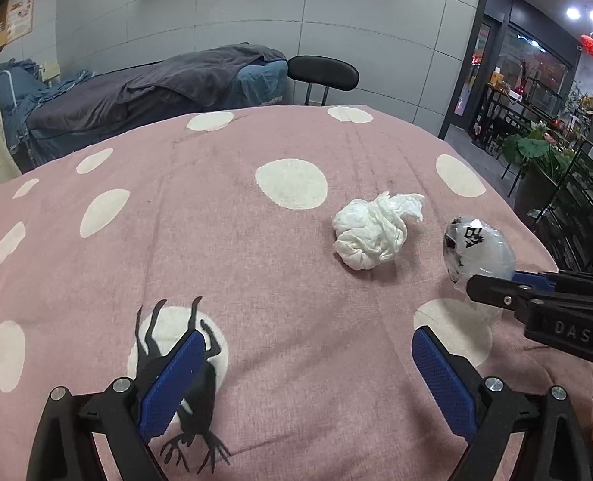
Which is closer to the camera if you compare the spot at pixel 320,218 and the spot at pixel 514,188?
the spot at pixel 320,218
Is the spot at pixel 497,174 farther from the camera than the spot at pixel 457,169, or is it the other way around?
the spot at pixel 497,174
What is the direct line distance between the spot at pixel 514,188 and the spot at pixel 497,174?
33.0 cm
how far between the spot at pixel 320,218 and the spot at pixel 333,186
4.3 cm
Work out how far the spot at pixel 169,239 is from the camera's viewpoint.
19.4 cm
